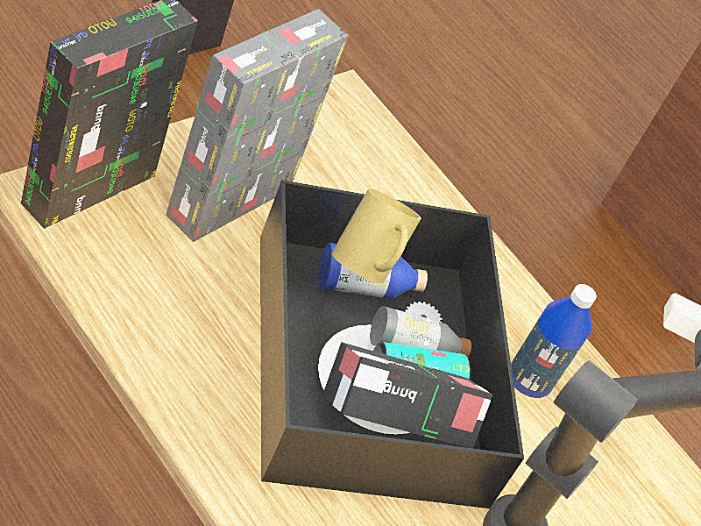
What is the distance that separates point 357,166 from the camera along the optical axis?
221.7 cm

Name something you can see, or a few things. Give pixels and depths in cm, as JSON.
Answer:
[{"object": "box", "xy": [254, 122], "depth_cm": 190.1}, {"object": "mug", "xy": [376, 236], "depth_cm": 191.3}]

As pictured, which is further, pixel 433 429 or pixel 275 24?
pixel 275 24

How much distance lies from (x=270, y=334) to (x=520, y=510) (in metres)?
0.39

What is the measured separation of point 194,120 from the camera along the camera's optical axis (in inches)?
75.00

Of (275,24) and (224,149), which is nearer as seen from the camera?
(224,149)

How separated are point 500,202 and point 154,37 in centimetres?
186.5

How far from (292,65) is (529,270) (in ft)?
5.56

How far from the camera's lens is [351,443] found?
175.3 cm

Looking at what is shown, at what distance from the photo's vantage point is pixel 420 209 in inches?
79.97

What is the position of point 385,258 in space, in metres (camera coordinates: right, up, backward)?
(0.045, 0.006, -1.925)

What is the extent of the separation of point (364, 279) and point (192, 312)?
0.24 m

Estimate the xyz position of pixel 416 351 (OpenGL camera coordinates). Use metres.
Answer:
(0.085, -0.113, -1.896)

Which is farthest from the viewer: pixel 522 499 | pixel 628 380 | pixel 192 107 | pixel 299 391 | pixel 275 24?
pixel 275 24

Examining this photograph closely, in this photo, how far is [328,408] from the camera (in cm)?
190.6

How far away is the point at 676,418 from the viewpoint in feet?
10.81

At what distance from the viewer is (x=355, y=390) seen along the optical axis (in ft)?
5.77

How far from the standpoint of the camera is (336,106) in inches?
90.13
